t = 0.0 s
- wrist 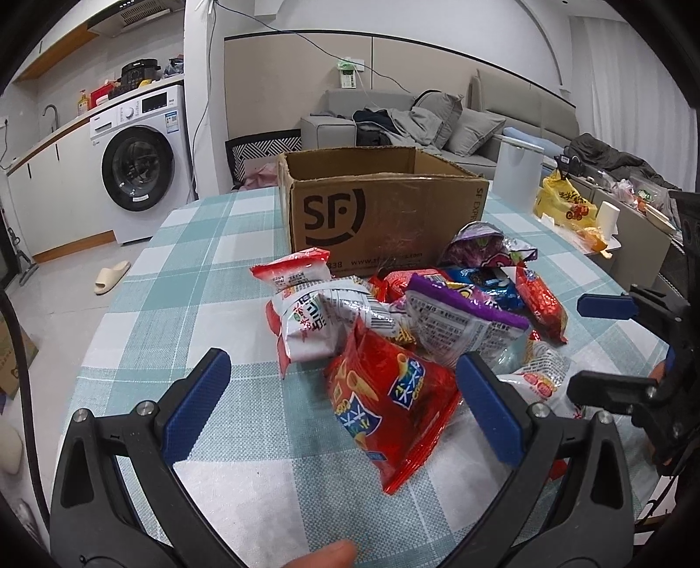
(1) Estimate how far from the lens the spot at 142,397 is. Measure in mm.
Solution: 175
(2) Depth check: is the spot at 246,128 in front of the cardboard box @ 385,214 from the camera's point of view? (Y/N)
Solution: N
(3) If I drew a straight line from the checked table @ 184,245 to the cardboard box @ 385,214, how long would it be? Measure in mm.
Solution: 335
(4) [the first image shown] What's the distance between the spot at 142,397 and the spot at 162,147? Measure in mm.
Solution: 1649
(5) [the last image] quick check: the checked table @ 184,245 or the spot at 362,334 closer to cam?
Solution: spot at 362,334
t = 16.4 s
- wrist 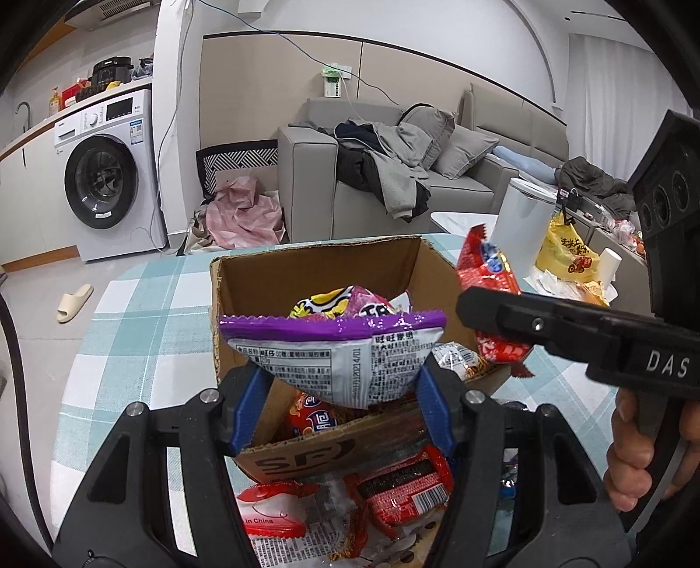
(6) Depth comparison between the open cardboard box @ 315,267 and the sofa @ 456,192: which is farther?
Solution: sofa
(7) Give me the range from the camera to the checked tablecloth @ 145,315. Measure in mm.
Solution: 323
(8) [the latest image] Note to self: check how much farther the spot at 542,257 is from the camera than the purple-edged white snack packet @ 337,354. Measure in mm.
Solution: 668
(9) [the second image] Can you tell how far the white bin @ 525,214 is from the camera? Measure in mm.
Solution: 620
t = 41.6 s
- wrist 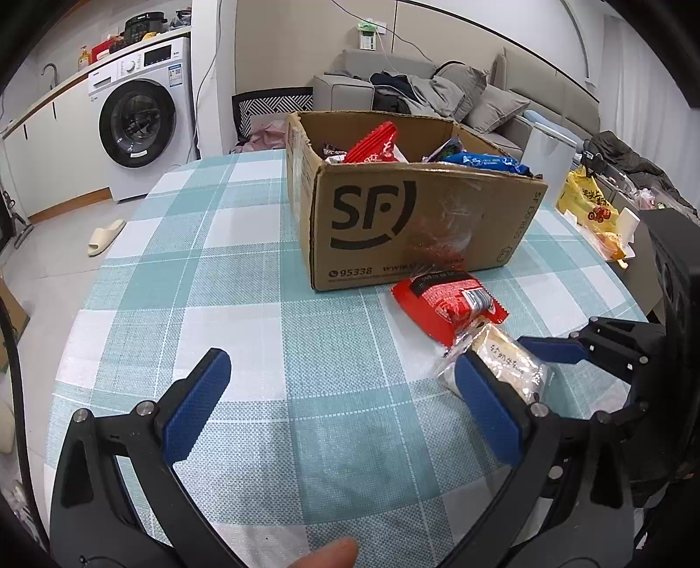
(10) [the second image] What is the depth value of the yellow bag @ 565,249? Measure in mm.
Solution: 721
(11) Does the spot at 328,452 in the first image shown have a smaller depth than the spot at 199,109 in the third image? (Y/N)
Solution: Y
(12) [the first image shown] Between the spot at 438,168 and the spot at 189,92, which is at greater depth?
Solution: spot at 189,92
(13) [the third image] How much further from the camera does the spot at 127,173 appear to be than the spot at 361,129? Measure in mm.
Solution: 941
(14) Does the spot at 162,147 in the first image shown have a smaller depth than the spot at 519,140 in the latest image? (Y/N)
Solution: Y
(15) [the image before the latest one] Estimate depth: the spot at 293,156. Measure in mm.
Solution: 1226
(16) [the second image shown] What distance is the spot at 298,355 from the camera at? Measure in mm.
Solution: 92
